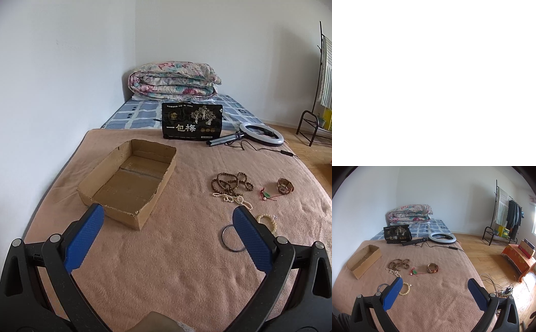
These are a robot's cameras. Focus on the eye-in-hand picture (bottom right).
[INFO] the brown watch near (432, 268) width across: 5.9cm.
